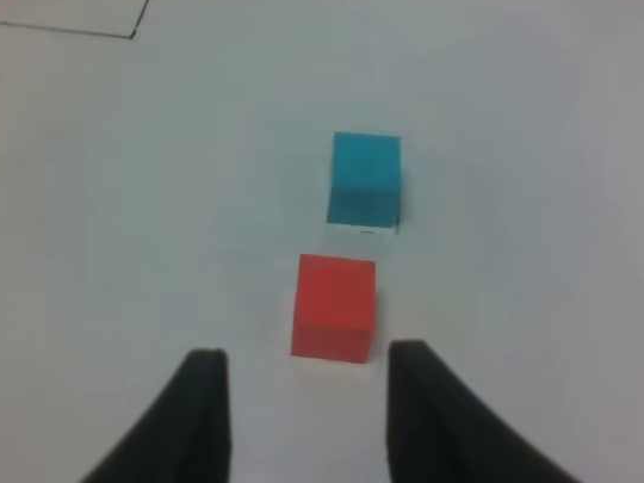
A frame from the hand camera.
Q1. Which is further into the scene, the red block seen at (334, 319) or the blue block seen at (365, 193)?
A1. the blue block

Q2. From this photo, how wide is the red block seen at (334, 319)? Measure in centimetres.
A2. around 3.7 centimetres

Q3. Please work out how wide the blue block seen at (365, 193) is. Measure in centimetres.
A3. around 3.8 centimetres

